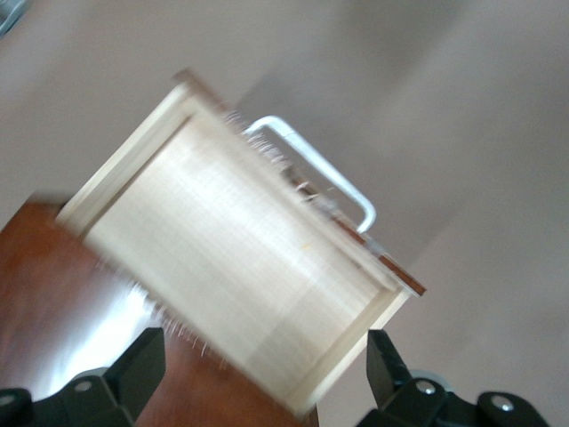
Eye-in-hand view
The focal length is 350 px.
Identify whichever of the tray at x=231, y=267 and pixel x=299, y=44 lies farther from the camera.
Pixel x=299, y=44.
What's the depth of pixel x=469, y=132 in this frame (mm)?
505 mm.
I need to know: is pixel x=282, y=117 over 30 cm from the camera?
Yes.
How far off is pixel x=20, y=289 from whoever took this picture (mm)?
306 mm.
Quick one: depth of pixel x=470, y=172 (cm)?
50.7 cm.
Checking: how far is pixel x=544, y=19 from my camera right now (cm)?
49.8 cm.
